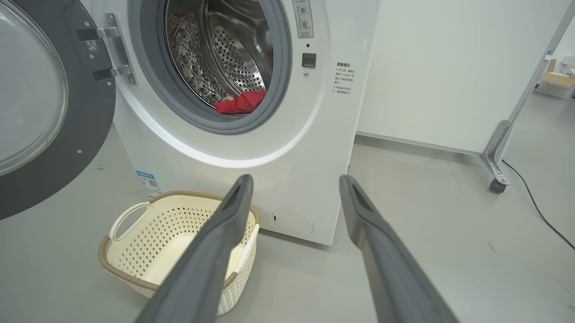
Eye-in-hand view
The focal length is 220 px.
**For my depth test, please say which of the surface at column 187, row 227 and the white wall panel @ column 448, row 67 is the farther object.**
The white wall panel @ column 448, row 67, it's more distant.

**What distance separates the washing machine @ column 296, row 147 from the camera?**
Looks like 415 millimeters.

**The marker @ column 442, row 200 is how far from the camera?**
I can't find the marker in this picture.

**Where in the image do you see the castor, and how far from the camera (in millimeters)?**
column 496, row 185, 761 millimeters

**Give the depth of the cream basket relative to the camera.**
Estimated at 454 millimeters.

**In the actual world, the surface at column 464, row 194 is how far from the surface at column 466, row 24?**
About 563 millimeters, straight-line.

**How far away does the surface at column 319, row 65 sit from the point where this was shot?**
Roughly 337 millimeters from the viewpoint.

